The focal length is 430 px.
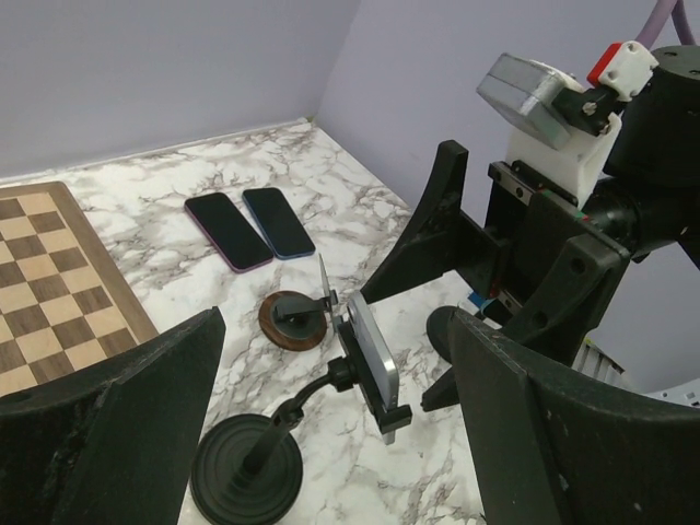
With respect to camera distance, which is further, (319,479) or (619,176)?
(319,479)

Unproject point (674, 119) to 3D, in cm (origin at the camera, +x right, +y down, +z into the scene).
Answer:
(16.6, -7.7, 21.9)

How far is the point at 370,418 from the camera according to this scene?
0.53 m

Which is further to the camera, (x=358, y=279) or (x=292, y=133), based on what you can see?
(x=292, y=133)

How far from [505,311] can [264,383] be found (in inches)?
12.68

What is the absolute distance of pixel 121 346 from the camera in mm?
438

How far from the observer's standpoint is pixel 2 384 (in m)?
0.37

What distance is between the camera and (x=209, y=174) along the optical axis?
702 mm

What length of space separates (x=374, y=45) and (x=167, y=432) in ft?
2.89

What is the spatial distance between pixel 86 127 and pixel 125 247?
0.608ft

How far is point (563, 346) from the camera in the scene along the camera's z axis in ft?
0.73

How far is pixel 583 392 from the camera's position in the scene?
77mm

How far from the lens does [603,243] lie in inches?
7.60

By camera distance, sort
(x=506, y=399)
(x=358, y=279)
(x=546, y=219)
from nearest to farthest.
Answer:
(x=506, y=399), (x=546, y=219), (x=358, y=279)

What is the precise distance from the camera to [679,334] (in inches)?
28.71

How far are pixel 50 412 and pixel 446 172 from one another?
9.55 inches

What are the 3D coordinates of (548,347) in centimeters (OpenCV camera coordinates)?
(10.5, 4.3, 22.9)

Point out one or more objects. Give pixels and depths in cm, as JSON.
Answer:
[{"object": "phone stand", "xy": [246, 476], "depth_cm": 41.6}]
